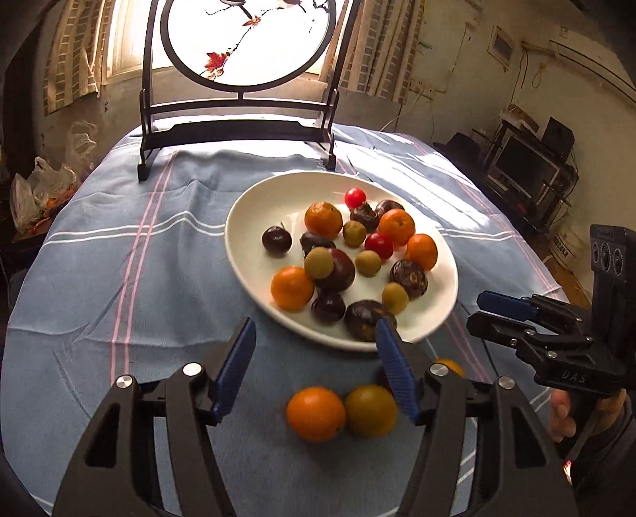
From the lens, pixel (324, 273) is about 196 millimetres away.
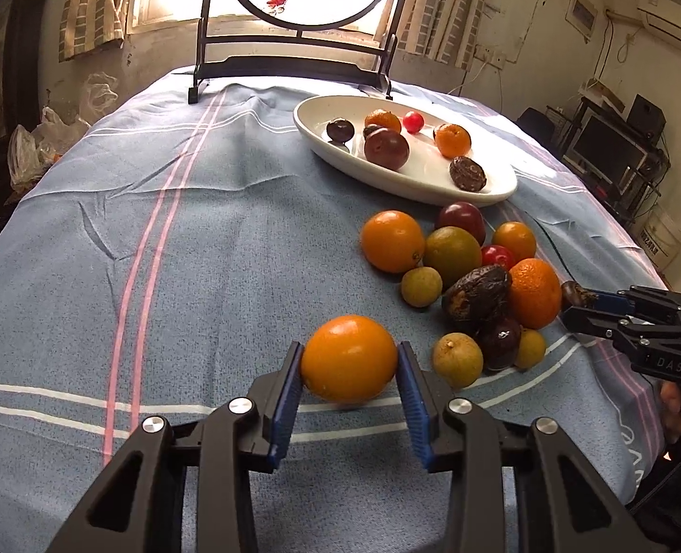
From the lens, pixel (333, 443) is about 108 millimetres away.
